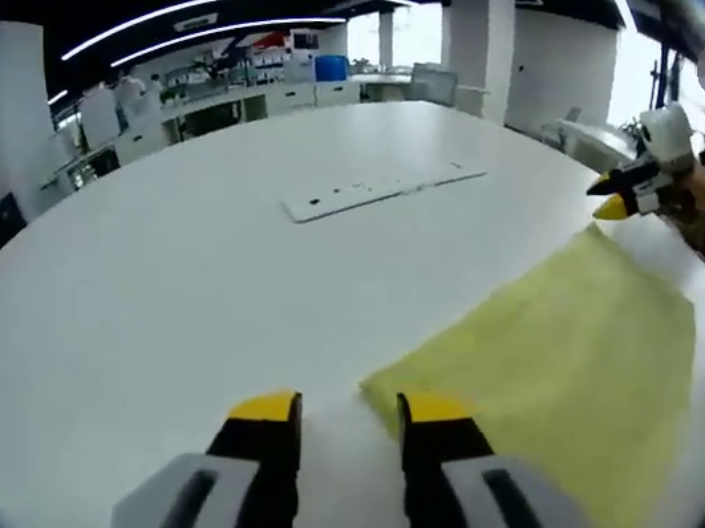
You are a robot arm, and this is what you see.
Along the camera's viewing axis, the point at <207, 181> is 38.7 centimeters out.
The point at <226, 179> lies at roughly 38.3 centimeters from the camera.
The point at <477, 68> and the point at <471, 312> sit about 434.0 centimeters from each other.
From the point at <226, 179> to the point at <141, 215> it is 14.3 centimeters.
